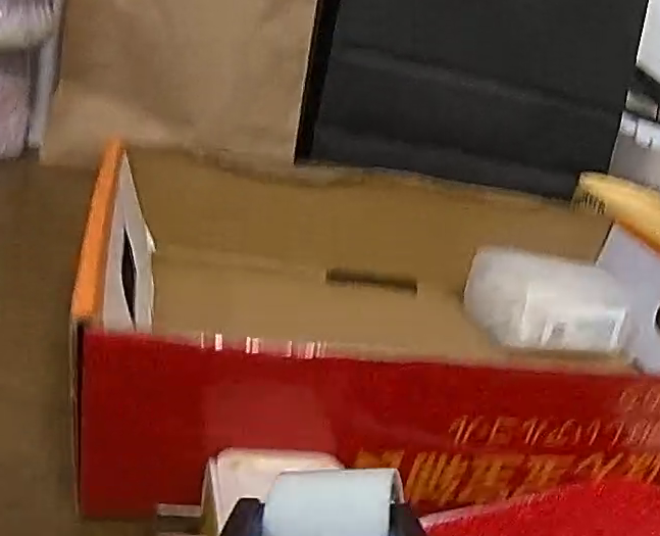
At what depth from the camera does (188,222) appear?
429 mm

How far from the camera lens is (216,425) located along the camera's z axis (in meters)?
0.223

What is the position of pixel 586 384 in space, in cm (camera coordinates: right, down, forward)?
(8.7, 3.8, 24.6)

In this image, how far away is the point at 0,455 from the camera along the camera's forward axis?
24.8 centimetres

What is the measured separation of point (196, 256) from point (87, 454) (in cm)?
22.6

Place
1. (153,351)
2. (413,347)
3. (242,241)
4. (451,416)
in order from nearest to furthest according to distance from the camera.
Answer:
(153,351) → (451,416) → (413,347) → (242,241)

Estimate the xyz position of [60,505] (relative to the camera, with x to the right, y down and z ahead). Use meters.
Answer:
(-0.089, 0.077, 0.232)

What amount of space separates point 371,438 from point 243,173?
22.7cm

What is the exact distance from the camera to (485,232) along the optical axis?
1.540 ft

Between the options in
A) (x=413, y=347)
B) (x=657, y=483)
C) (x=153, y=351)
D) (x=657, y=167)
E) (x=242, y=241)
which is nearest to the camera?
(x=153, y=351)

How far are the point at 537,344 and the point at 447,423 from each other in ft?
0.604

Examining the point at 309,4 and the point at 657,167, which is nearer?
the point at 309,4

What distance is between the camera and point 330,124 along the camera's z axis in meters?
0.580

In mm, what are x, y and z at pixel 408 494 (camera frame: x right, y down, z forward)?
(27, 77, 250)

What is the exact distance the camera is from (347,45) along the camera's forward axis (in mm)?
561

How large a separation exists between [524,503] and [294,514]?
133 mm

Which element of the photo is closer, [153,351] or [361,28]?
[153,351]

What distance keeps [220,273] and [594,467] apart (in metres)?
0.241

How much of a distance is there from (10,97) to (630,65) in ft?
1.649

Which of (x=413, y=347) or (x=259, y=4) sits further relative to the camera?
(x=259, y=4)

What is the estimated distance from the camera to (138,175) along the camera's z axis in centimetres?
41.2

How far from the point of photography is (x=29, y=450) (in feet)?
0.836

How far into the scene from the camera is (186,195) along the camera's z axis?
1.388 ft
